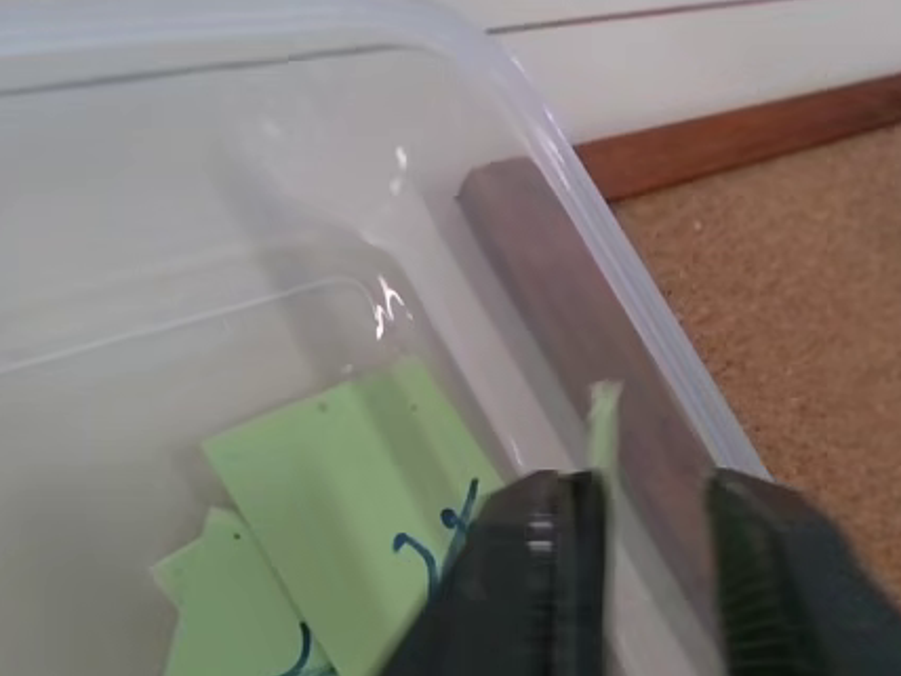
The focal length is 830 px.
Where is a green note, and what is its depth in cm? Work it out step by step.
Pixel: (358, 483)
Opposite edges: (280, 575), (484, 452)
Apparent size = √((484 - 280)² + (575 - 452)²) = 238 px
Actual size ≈ 4.8 cm
Depth = focal length · actual size / apparent size = 830 · 4.8 / 238 = 16.7 cm
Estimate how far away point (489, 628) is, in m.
0.07
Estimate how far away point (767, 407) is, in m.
0.21
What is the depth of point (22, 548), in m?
0.14
